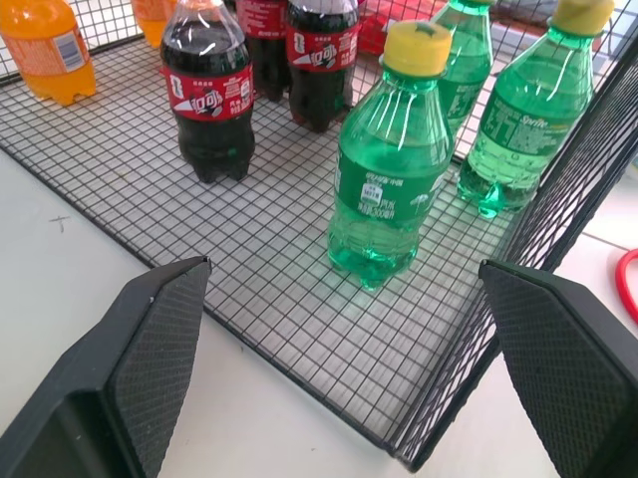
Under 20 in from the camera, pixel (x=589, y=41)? Yes.
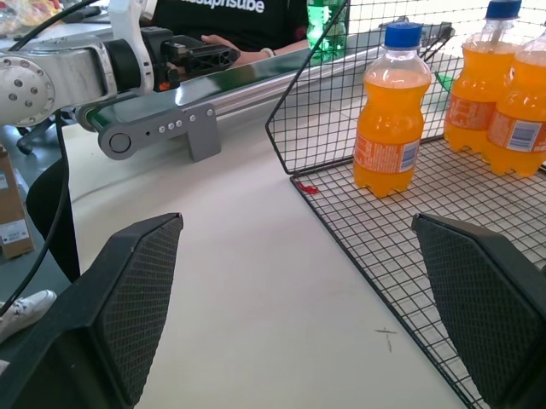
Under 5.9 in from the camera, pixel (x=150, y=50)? No.
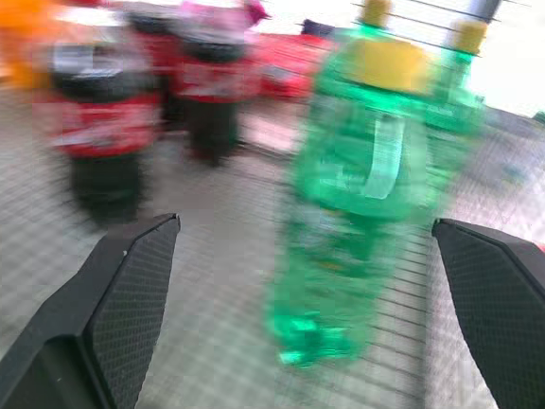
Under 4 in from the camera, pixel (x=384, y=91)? No.
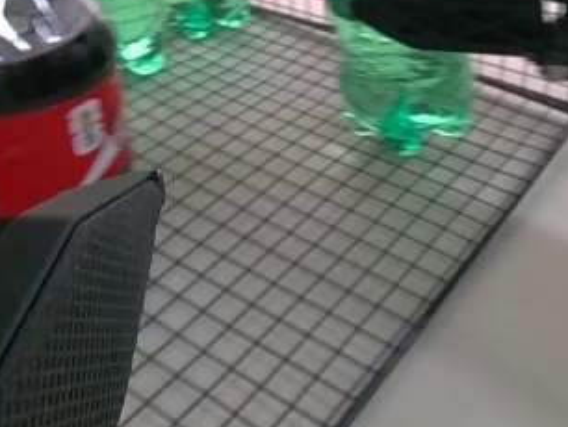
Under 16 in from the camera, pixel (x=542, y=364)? Yes.
